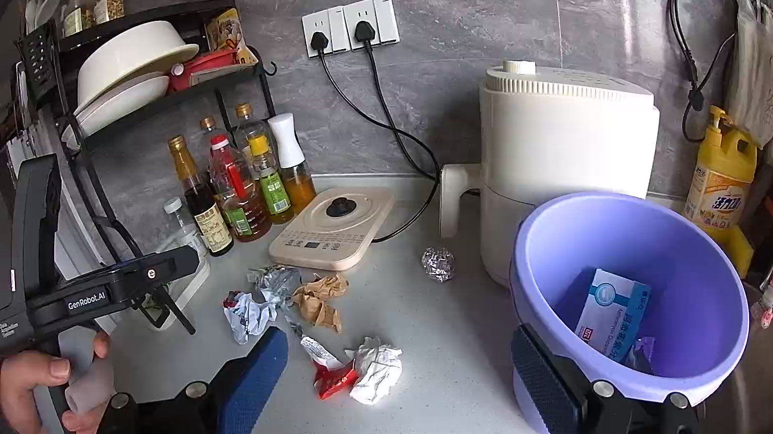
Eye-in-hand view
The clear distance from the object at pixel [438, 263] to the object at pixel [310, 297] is 103 millimetres.
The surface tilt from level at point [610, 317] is 46°.
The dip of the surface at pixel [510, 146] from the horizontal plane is 88°.
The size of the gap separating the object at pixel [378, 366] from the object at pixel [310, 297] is 37 millimetres.
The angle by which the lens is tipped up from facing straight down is 59°.
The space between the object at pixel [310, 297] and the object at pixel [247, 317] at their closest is 29 millimetres.
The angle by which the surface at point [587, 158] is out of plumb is 4°.
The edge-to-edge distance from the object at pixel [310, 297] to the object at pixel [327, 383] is 50 millimetres.
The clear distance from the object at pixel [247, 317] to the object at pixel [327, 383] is 94 millimetres.
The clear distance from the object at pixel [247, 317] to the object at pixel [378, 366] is 128 millimetres.
